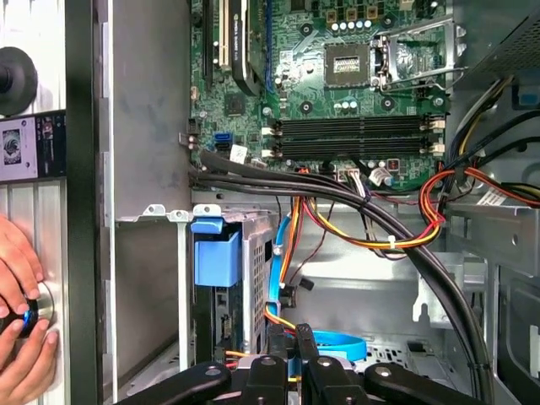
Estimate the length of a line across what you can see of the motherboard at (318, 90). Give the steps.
Physical size ≈ 24.6 cm
Endpoints: (190, 84), (447, 96)
Size in the image = √((447 - 190)² + (96 - 84)²) = 257 px
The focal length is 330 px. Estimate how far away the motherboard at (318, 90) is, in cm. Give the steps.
Distance from the camera = focal length · physical size / size in the image = 330 · 24.6 / 257 = 31.6 cm
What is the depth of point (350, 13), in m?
0.305
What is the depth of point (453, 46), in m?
0.269
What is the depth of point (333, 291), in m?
0.336
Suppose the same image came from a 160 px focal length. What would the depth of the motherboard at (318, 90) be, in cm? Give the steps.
Distance from the camera = focal length · physical size / size in the image = 160 · 24.6 / 257 = 15.3 cm
